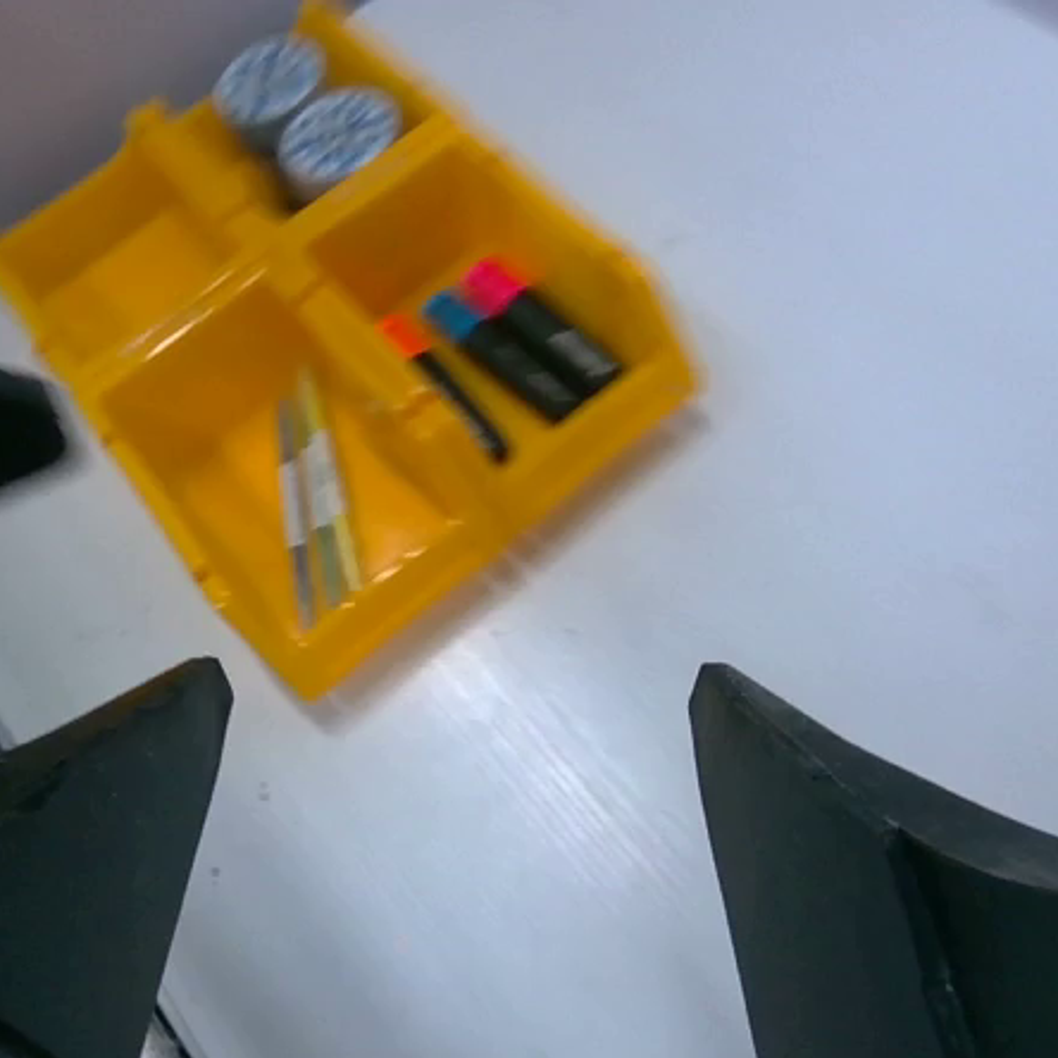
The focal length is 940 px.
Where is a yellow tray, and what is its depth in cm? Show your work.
Pixel: (160, 363)
Endpoints: (127, 473), (532, 182)
Apparent size = √((532 - 127)² + (473 - 182)²) = 499 px
Physical size ≈ 23.8 cm
Depth = focal length · physical size / apparent size = 940 · 23.8 / 499 = 44.8 cm
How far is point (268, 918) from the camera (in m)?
0.413
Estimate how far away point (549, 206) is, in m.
0.451
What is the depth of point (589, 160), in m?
0.561
